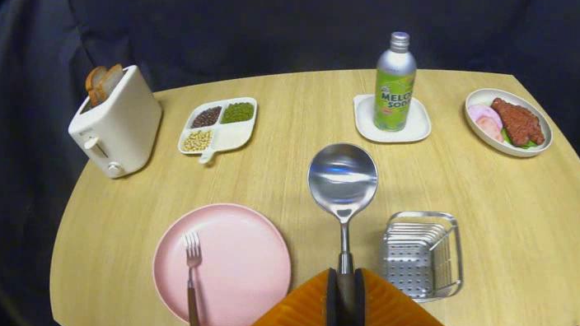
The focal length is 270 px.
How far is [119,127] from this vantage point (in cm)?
43.7

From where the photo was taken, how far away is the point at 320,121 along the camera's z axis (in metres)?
0.52

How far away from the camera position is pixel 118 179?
51.0 centimetres

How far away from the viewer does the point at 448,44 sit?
55.8 cm

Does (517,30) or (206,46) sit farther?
(206,46)

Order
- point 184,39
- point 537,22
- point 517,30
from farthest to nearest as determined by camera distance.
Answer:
point 184,39, point 517,30, point 537,22

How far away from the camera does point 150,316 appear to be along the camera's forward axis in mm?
300

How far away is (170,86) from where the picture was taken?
2.844ft

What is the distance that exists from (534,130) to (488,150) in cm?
11.2

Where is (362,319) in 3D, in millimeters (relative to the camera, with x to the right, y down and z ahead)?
(24, 69, 85)

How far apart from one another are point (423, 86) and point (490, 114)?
0.581 ft

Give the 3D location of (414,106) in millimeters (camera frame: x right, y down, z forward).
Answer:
(246, -132, 489)

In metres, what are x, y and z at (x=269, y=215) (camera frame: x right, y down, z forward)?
(-0.032, 0.088, 0.393)

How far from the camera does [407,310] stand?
0.282 ft

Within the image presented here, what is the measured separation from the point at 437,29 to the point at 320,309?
2.375ft

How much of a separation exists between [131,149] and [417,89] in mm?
621

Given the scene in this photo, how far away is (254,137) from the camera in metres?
0.52

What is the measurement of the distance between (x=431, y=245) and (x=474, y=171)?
0.18m

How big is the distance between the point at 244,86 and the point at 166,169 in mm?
321

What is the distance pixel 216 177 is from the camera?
466mm

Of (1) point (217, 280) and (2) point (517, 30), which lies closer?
(1) point (217, 280)

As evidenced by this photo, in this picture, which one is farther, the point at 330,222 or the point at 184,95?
the point at 184,95

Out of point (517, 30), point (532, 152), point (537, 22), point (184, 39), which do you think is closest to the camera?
point (532, 152)
